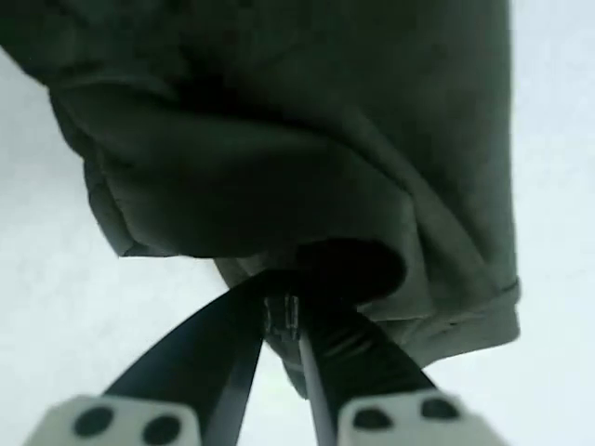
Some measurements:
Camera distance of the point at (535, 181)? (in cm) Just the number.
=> 16.4
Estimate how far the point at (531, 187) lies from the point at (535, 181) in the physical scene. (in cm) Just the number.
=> 0.3
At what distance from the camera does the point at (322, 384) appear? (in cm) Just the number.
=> 8.5
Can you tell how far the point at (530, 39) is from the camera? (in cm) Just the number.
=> 14.1
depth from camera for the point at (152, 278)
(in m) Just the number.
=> 0.161
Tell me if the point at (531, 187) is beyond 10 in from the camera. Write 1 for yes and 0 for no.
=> 0
